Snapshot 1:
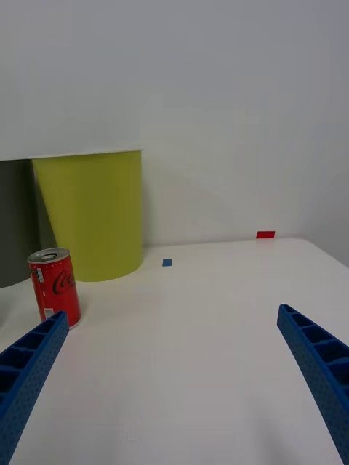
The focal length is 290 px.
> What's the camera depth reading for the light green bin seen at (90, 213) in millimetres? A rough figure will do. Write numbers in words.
four hundred eighty-three millimetres
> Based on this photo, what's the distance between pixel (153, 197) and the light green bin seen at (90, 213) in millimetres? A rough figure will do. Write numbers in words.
two hundred four millimetres
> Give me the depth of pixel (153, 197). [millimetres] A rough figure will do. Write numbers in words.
six hundred fifty-seven millimetres
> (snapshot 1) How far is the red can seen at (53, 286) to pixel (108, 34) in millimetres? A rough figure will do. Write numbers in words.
four hundred eighty-two millimetres
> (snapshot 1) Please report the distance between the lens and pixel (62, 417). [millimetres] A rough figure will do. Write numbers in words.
two hundred sixty-two millimetres
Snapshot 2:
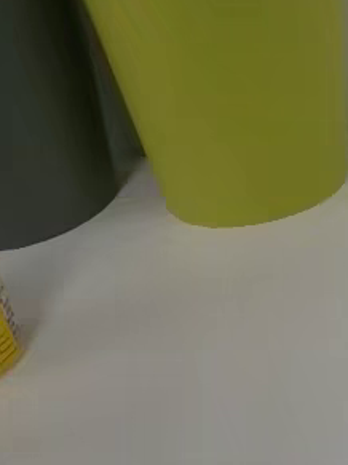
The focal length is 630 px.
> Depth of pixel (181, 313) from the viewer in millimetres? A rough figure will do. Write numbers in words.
three hundred ninety-three millimetres
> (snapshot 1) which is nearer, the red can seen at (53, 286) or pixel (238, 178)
the red can seen at (53, 286)
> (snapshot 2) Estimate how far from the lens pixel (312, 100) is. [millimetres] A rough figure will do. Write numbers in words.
four hundred thirty-five millimetres
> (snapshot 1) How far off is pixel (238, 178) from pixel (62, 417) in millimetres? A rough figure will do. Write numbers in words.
five hundred forty-eight millimetres
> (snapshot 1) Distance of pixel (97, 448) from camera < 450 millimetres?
yes
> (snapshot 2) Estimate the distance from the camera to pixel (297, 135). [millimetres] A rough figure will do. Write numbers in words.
four hundred forty-one millimetres
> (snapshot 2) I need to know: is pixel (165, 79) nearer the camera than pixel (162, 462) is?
no
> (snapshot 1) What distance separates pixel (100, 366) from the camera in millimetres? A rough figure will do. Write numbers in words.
three hundred twenty-three millimetres
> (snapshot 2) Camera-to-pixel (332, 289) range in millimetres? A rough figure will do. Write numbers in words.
three hundred seventy-four millimetres
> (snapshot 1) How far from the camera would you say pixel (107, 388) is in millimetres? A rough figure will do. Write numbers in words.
two hundred ninety-two millimetres
